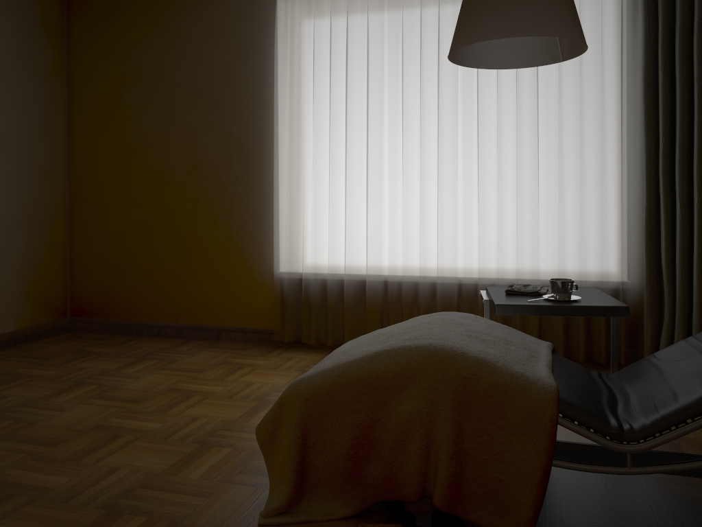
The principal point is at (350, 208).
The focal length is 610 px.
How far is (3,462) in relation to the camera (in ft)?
7.12

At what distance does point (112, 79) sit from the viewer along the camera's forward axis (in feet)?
14.1

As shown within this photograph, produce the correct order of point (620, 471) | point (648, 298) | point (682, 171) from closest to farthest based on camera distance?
point (620, 471) → point (682, 171) → point (648, 298)

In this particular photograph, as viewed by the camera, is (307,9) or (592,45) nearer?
(592,45)

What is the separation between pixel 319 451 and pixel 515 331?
2.66ft

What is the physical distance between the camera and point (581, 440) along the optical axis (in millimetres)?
2328

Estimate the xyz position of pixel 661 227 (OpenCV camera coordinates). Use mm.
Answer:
(1563, 93, 3045)

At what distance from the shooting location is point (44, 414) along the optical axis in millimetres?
2665

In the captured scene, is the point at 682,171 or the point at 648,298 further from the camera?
the point at 648,298

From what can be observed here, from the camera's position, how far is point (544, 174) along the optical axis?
3.39 metres

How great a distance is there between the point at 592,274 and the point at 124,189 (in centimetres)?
313

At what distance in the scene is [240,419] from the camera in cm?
258

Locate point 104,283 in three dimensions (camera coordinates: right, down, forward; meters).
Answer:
(-1.77, 0.54, 4.35)

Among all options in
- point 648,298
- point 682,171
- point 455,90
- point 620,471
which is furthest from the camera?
point 455,90

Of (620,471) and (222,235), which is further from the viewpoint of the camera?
(222,235)

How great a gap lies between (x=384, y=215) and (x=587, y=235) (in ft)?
3.78

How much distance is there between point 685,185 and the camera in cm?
292

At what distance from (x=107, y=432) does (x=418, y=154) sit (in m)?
2.18

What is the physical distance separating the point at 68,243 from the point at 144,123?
3.54ft

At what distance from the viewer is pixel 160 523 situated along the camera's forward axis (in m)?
1.74

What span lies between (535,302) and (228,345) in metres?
2.23

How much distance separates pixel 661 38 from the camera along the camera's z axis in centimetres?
301

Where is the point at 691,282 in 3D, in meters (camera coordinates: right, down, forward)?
(1.64, 0.35, 2.92)
